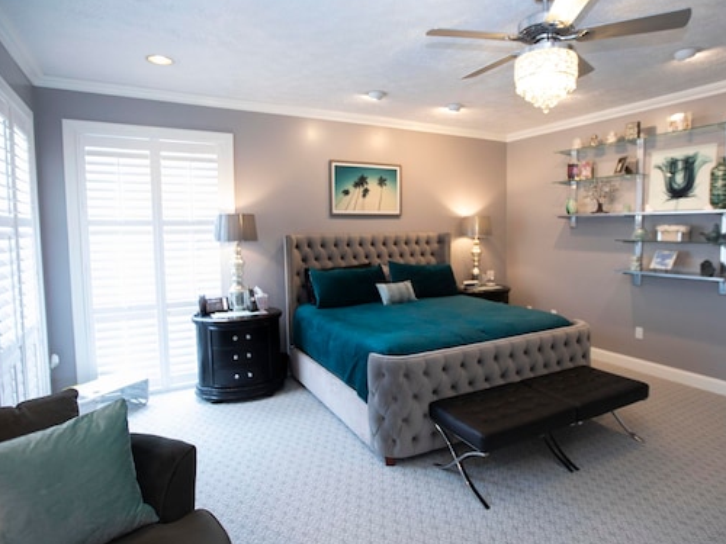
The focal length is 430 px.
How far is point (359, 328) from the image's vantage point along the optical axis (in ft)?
10.5

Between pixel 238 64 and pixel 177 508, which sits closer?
pixel 177 508

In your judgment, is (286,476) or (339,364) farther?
(339,364)

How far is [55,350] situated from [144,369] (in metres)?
0.67

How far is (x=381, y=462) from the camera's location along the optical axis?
2.78 meters

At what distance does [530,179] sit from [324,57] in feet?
10.8

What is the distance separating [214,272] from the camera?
13.6 ft

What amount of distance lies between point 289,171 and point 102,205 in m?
1.64

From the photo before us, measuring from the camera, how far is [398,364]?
259 cm

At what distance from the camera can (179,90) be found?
382cm

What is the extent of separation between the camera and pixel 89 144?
3.67 m

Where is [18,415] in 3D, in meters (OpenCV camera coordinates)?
(-1.18, 0.49, 1.56)

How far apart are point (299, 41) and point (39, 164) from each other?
7.77 ft

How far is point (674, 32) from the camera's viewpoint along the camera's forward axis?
248 centimetres

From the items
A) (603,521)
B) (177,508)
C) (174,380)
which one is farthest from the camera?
(174,380)

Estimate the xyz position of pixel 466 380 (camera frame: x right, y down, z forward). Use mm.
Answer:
(692, 715, 2783)

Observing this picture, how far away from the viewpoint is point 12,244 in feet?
9.10

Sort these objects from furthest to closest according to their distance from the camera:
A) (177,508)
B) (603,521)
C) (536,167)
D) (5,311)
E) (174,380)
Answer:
(536,167)
(174,380)
(5,311)
(603,521)
(177,508)

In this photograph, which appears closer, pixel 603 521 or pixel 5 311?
pixel 603 521

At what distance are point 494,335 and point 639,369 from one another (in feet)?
7.63

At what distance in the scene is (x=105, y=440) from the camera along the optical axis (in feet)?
4.92

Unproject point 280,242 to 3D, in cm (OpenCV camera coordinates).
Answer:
(-82, -30, 439)

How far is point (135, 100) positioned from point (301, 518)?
355cm
